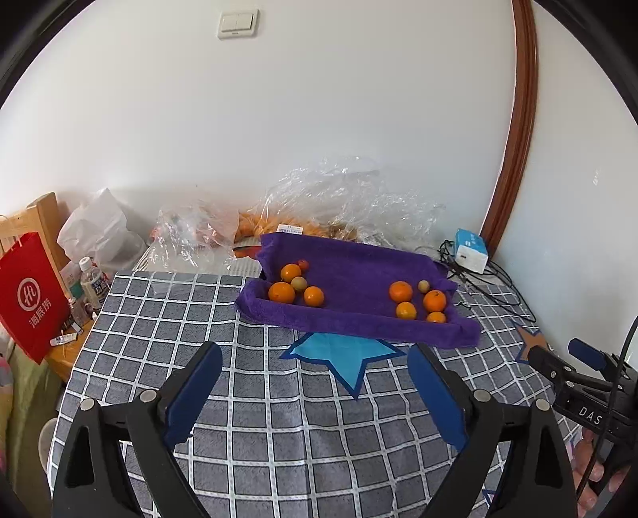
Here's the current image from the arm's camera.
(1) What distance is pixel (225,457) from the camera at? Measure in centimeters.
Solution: Around 19 cm.
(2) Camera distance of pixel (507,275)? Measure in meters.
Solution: Around 0.59 m.
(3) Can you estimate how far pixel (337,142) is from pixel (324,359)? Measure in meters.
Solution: Around 0.47 m.
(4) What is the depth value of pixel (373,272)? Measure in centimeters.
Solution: Around 48 cm.
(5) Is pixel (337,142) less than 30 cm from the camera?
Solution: No.
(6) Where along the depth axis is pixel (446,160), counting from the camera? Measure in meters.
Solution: Around 0.54 m.
